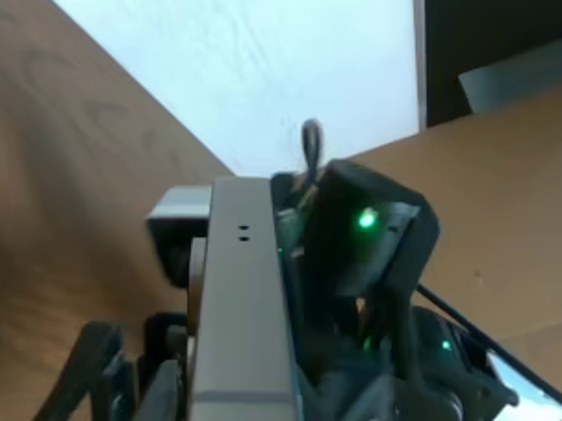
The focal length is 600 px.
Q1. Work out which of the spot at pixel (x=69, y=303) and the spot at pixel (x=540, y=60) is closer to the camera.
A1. The spot at pixel (x=69, y=303).

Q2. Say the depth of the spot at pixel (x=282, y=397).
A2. 3.1 inches.

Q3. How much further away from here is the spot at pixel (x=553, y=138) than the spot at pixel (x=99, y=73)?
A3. 19.5 inches.

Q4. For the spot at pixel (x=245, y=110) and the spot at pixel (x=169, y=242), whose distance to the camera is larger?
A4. The spot at pixel (x=245, y=110).

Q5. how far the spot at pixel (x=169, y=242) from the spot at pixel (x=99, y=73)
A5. 17.1 inches.

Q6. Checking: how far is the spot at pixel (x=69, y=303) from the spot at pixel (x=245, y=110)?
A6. 21.0 inches.

